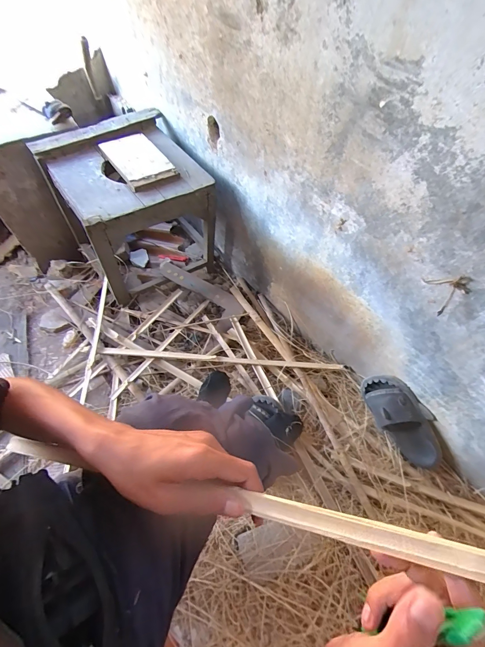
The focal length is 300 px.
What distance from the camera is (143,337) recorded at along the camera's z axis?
1116mm

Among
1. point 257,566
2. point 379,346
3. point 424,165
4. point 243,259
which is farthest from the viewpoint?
point 243,259

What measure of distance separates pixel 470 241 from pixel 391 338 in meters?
0.331

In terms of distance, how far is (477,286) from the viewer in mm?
574

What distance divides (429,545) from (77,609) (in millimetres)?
353

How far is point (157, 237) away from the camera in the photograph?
1.388 m

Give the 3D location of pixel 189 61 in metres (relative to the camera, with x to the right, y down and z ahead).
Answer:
(-0.152, -0.758, 0.880)

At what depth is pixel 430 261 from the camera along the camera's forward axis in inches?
24.49

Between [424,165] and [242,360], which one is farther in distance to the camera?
[242,360]

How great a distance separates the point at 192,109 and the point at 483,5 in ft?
2.653

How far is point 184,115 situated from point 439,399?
1.164m

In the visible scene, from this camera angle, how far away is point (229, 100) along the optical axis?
848mm

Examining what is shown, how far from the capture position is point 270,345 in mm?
1154

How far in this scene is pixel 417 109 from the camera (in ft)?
1.643

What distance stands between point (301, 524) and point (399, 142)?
62.2 cm

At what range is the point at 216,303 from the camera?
120.6 cm

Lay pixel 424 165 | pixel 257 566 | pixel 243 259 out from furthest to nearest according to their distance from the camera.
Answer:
1. pixel 243 259
2. pixel 257 566
3. pixel 424 165

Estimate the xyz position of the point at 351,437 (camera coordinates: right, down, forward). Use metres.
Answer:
(0.327, 0.343, 0.913)

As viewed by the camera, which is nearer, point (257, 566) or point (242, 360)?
point (257, 566)

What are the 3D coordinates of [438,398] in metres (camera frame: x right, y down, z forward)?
(0.513, 0.198, 0.798)

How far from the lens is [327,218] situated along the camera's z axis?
2.548ft

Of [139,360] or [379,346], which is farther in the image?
[139,360]

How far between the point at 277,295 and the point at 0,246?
1.182 meters
